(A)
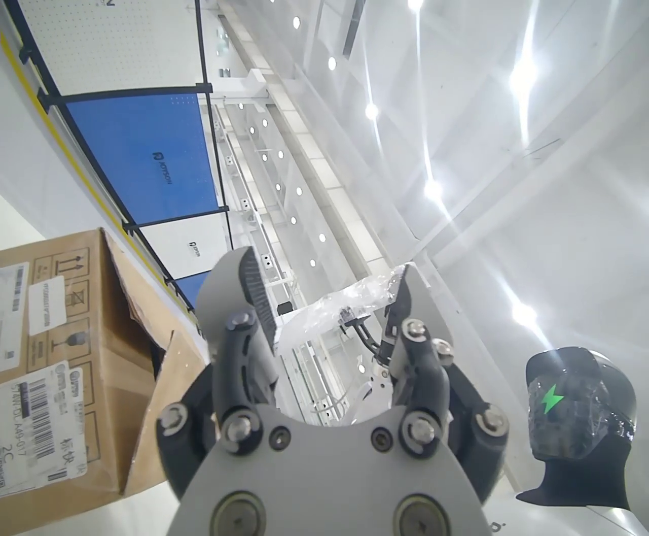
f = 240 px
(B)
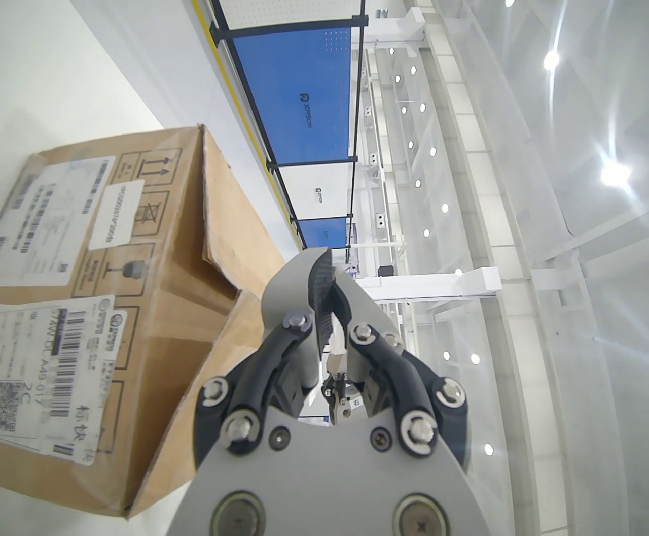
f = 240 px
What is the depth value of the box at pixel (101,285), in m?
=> 0.14 m
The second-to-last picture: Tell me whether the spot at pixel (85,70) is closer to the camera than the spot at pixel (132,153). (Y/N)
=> Y
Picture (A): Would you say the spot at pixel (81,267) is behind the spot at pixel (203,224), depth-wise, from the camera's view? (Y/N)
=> N
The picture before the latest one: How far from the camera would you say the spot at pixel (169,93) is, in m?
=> 1.79 m
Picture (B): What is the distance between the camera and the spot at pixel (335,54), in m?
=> 1.90 m
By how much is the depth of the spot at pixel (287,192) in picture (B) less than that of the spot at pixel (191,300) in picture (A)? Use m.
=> 1.06 m
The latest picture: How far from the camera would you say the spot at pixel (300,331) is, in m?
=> 0.09 m
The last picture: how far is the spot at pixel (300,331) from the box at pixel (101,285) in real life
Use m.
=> 0.14 m
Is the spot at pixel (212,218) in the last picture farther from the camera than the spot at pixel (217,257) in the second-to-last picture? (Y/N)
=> N
